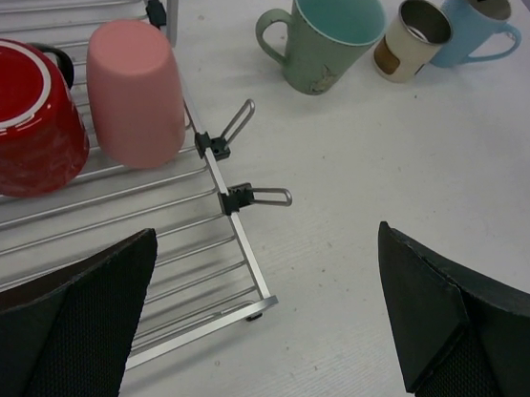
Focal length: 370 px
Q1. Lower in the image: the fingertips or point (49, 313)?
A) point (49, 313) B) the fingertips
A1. A)

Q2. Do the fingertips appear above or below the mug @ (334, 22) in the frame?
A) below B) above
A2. A)

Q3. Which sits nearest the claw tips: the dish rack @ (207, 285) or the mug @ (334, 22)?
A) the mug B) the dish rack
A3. B)

